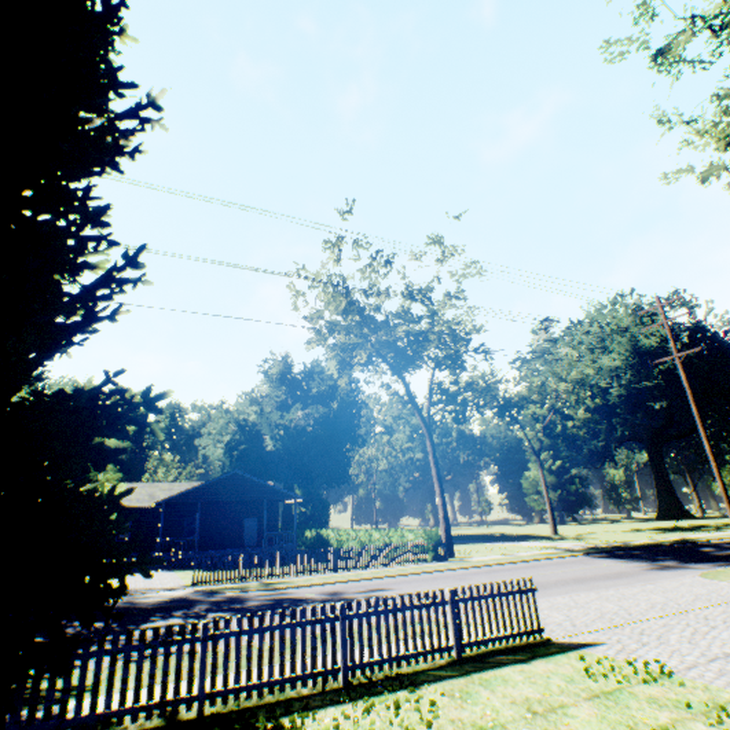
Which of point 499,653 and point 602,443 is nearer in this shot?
point 499,653

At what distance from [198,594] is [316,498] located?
4298cm

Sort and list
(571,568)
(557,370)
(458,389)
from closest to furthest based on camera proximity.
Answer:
(571,568)
(458,389)
(557,370)

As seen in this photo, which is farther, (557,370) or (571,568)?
(557,370)

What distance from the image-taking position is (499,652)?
9.60 metres

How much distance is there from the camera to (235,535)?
37502 millimetres

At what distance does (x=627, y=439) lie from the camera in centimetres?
7904

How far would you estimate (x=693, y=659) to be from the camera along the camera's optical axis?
349 inches

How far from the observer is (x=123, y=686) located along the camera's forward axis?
670 cm

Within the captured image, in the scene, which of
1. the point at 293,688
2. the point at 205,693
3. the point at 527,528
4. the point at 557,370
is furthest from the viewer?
the point at 527,528

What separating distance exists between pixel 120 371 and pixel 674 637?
12646 millimetres

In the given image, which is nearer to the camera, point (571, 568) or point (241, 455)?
point (571, 568)

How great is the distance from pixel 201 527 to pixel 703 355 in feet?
229

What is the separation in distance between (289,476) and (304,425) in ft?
24.5

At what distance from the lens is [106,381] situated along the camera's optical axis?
21.7ft

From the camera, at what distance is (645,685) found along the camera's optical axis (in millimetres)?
7691

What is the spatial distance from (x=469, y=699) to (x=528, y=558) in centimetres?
2125

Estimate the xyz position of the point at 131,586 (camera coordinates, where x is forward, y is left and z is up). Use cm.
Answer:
(2282, 1234, -1158)

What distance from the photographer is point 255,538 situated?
38.2 m

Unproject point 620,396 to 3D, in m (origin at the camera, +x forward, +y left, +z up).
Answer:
(69.55, -38.55, -4.68)

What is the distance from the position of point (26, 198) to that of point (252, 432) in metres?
48.1

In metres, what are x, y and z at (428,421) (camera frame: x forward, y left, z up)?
(33.32, -4.56, -4.16)

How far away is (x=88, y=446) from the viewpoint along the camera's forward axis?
517 centimetres
